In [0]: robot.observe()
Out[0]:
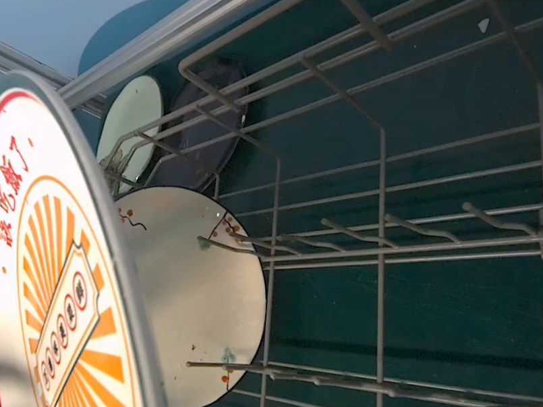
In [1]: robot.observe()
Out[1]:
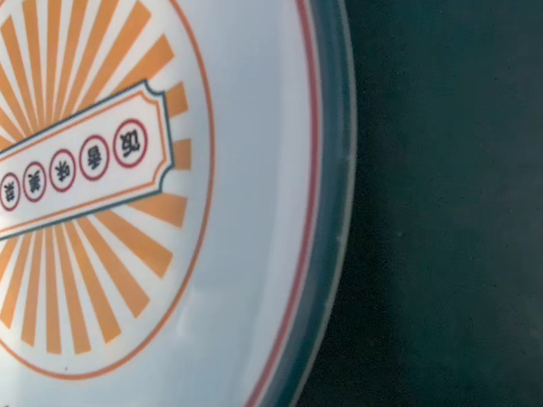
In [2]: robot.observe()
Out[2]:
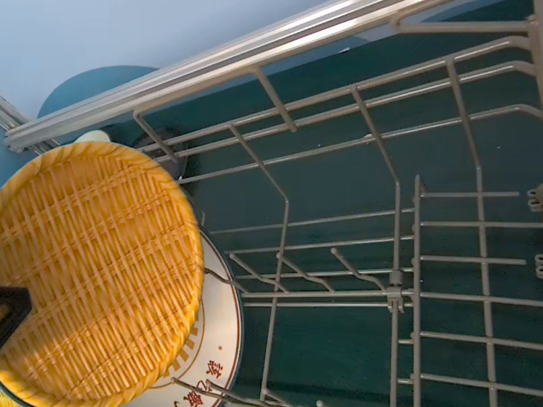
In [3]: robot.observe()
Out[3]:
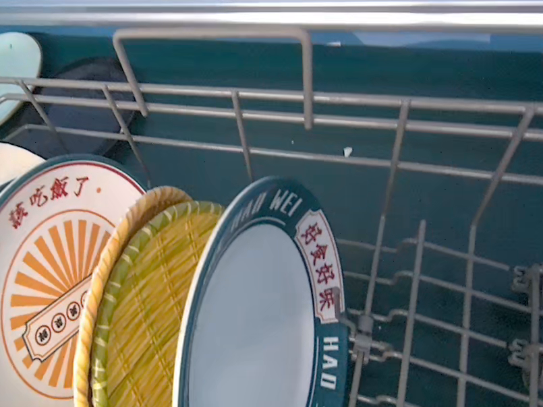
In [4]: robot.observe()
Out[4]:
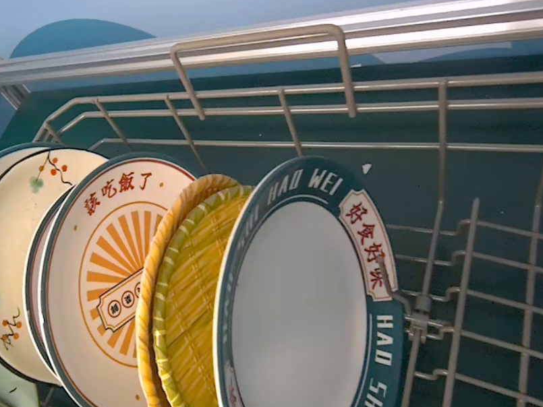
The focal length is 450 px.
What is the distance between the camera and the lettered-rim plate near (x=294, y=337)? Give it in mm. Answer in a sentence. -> The range from the camera to the lettered-rim plate near (x=294, y=337) is 307 millimeters.
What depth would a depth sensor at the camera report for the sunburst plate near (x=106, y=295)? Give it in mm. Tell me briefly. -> The depth of the sunburst plate near (x=106, y=295) is 322 millimeters.
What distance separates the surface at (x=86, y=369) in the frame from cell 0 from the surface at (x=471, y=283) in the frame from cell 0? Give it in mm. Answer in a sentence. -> The estimated distance from the surface at (x=471, y=283) in the frame from cell 0 to the surface at (x=86, y=369) in the frame from cell 0 is 324 millimeters.
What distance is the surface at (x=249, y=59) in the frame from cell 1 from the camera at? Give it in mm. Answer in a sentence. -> The estimated depth of the surface at (x=249, y=59) in the frame from cell 1 from the camera is 97 millimeters.
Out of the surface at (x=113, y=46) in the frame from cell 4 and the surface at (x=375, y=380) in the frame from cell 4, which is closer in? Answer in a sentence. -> Of the surface at (x=113, y=46) in the frame from cell 4 and the surface at (x=375, y=380) in the frame from cell 4, nearest the camera position is the surface at (x=375, y=380) in the frame from cell 4.
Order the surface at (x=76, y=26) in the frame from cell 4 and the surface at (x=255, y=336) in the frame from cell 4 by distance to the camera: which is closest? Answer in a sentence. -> In the comparison between the surface at (x=76, y=26) in the frame from cell 4 and the surface at (x=255, y=336) in the frame from cell 4, the closer to the camera is the surface at (x=255, y=336) in the frame from cell 4.
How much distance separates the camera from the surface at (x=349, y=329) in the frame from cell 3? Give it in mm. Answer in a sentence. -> Measured from the camera, the surface at (x=349, y=329) in the frame from cell 3 is 354 millimeters away.
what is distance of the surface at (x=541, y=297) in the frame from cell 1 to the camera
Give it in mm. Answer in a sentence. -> Seen from the camera, the surface at (x=541, y=297) in the frame from cell 1 lies at a depth of 93 millimeters.
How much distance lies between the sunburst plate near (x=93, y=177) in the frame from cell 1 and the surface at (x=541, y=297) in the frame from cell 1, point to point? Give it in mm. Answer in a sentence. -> The 3D distance between the sunburst plate near (x=93, y=177) in the frame from cell 1 and the surface at (x=541, y=297) in the frame from cell 1 comes to 105 millimeters.
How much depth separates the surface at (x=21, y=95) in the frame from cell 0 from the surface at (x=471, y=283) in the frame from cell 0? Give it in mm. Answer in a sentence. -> With the surface at (x=21, y=95) in the frame from cell 0 set to zero depth, the surface at (x=471, y=283) in the frame from cell 0 sits at 257 millimeters.
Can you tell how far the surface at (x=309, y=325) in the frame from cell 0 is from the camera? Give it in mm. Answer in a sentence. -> The surface at (x=309, y=325) in the frame from cell 0 sits 450 millimeters from the camera.
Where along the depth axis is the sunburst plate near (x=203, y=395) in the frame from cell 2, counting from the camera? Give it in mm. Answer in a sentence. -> From where the picture was taken, the sunburst plate near (x=203, y=395) in the frame from cell 2 is about 397 millimeters away.
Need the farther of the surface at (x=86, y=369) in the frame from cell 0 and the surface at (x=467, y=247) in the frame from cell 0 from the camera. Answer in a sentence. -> In terms of distance to the camera, between the surface at (x=86, y=369) in the frame from cell 0 and the surface at (x=467, y=247) in the frame from cell 0 the larger belongs to the surface at (x=467, y=247) in the frame from cell 0.
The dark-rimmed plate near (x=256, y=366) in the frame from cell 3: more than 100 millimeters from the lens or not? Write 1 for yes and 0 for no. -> 1
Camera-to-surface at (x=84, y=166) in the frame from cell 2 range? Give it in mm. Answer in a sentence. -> The scene depth at the surface at (x=84, y=166) in the frame from cell 2 is 289 millimeters.
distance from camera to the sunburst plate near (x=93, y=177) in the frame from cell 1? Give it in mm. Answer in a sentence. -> The distance from the camera to the sunburst plate near (x=93, y=177) in the frame from cell 1 comes out to 125 millimeters.
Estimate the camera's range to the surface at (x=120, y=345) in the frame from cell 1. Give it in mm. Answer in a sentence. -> The surface at (x=120, y=345) in the frame from cell 1 appears at a camera distance of 120 millimeters.
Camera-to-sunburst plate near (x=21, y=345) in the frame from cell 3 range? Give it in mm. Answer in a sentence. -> The sunburst plate near (x=21, y=345) in the frame from cell 3 appears at a camera distance of 254 millimeters.
